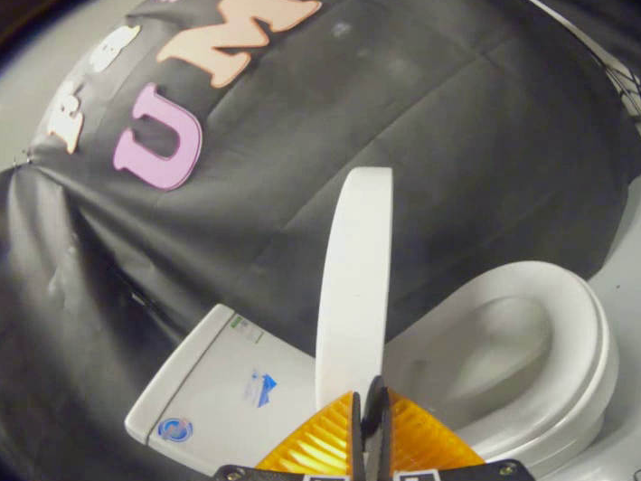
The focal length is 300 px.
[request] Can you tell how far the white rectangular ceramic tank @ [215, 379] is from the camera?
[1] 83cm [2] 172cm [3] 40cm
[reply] 3
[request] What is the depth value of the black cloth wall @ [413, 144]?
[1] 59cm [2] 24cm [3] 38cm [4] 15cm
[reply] 1
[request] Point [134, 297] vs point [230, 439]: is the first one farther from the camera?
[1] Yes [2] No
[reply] 1
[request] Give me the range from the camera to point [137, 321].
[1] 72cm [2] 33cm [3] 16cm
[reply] 1
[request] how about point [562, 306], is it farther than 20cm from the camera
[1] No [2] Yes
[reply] 2
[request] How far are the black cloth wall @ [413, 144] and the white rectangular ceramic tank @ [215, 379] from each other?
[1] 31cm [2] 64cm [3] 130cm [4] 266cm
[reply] 2
